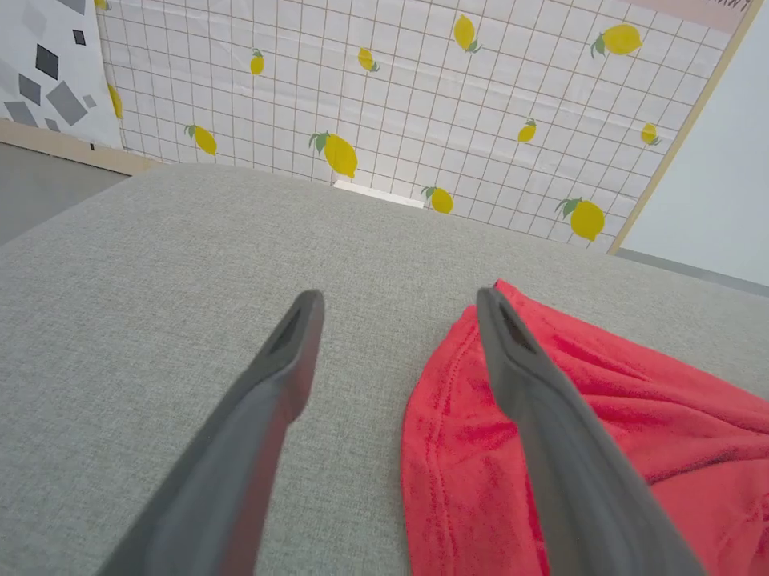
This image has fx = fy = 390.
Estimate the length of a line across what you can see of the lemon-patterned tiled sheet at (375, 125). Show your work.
Physical size ~ 126.1 cm
Edges: (122, 125), (682, 125)
Size in pixels = 682 - 122 = 560 px
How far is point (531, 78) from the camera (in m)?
0.76
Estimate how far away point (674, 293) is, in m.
0.37
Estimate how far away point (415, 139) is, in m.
0.86
